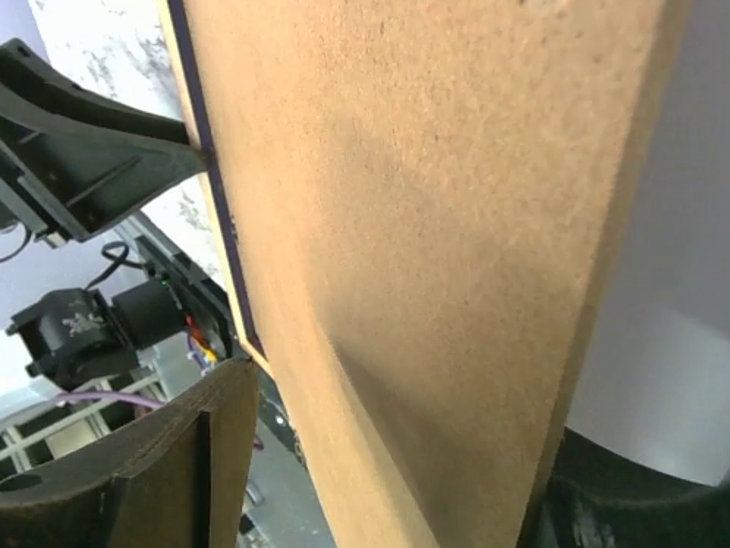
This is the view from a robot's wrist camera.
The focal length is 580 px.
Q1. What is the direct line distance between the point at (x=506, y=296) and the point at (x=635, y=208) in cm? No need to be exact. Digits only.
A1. 10

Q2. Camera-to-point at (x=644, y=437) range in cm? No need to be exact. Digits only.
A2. 19

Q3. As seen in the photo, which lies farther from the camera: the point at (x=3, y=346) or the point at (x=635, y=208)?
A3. point at (x=3, y=346)

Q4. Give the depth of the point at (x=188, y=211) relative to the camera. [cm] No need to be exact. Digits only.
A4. 48

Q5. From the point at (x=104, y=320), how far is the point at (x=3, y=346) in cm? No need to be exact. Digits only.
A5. 8

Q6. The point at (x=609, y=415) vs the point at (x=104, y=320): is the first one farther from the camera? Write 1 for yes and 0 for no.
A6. 0

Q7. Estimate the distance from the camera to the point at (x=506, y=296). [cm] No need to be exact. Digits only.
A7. 7

